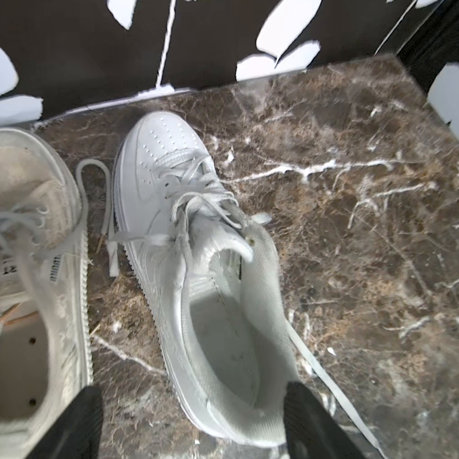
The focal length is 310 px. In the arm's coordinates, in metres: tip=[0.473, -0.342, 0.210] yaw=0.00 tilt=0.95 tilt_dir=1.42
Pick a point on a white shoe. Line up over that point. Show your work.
White shoe: at (200, 252)
Going straight down, the gripper lands at: (144, 390)
Offset right in the image ≈ 0.021 m
Offset up in the image ≈ 0.072 m
Image right, in the arm's axes = (cos(yaw), sin(yaw)) = (cos(0.00), sin(0.00)) = (1.000, 0.000)
Image up, in the arm's axes = (-sin(yaw), cos(yaw)) = (0.000, 1.000)
Move = offset right × image right + offset up × image up = 0.021 × (1.000, 0.000) + 0.072 × (0.000, 1.000) = (0.021, 0.072) m
New position = tip + move = (0.473, -0.342) + (0.021, 0.072) = (0.494, -0.270) m
Distance to move = √(0.021² + 0.072²) = 0.075 m
Lined up before the move (within 0.02 m)? 0.075 ≥ 0.02, so no
